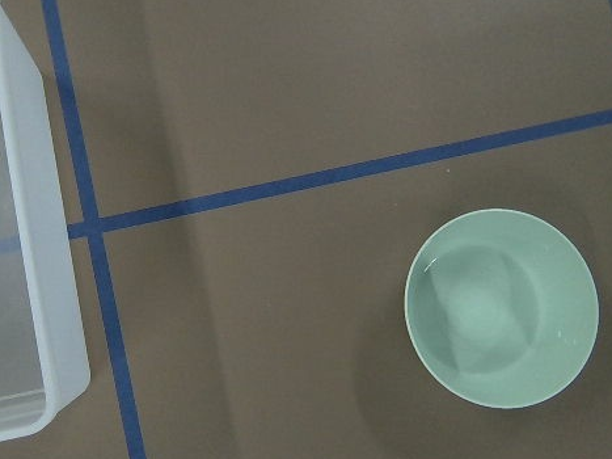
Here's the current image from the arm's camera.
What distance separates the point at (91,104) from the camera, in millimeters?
Depth: 409 mm.
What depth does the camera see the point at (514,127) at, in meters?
It's 0.432 m away.
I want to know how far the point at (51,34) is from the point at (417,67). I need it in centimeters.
Looks like 25.2 cm.
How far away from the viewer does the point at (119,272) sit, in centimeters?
Maybe 39.2 cm.
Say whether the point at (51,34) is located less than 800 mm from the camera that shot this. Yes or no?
yes
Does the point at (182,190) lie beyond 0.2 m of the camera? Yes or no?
yes
